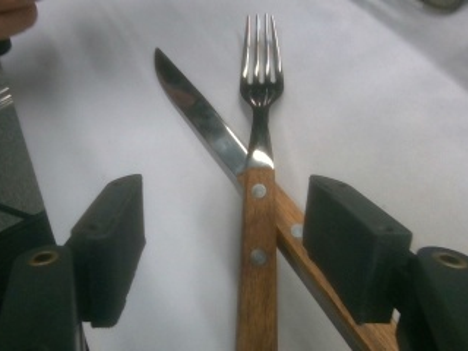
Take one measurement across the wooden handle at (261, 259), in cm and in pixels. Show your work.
Real size ≈ 1.3 cm
Edge pixels: (242, 259), (275, 259)
Apparent size = 275 - 242 = 33 px
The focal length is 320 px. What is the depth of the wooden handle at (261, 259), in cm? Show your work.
Distance = focal length * real size / apparent size = 320 * 1.3 / 33 = 12.6 cm
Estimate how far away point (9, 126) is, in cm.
106.2
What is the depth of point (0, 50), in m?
0.176
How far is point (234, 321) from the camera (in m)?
0.131
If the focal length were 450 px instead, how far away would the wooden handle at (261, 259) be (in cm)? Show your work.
Distance = focal length * real size / apparent size = 450 * 1.3 / 33 = 17.7 cm
